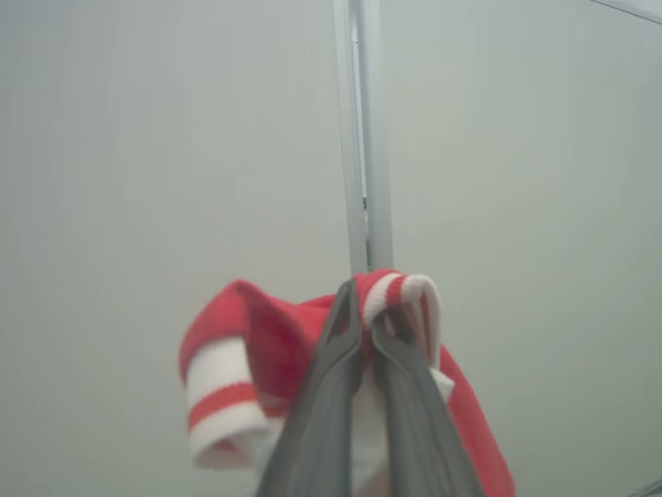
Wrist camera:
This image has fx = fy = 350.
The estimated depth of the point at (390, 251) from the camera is 55.8 cm.
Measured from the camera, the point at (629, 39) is 70.7 cm away.
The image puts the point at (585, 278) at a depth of 67.0 cm.
